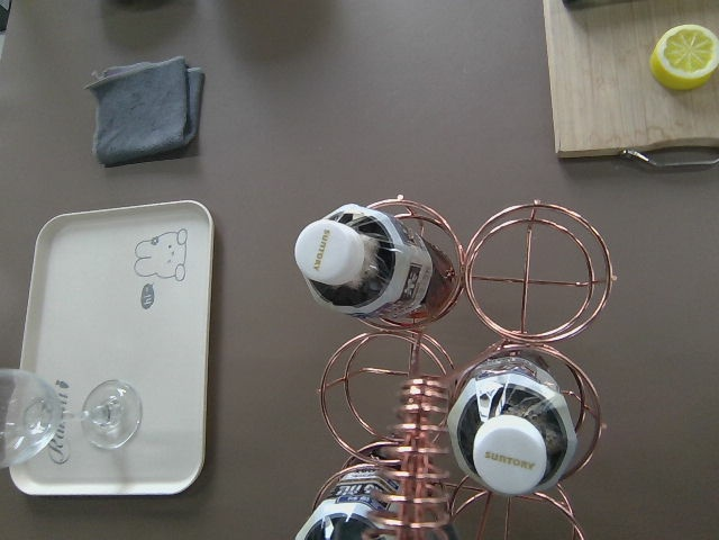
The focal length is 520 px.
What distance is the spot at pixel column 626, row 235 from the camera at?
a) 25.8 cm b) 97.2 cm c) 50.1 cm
c)

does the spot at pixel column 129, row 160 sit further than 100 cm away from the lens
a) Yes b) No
b)

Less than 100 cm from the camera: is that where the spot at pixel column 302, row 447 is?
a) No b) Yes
b)

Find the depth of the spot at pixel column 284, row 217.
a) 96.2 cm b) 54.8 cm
b)

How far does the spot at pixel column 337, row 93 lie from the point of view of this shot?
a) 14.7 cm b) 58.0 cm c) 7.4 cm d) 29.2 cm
b)

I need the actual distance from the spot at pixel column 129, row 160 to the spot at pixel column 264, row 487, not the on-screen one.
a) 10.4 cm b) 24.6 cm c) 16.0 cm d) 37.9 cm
d)

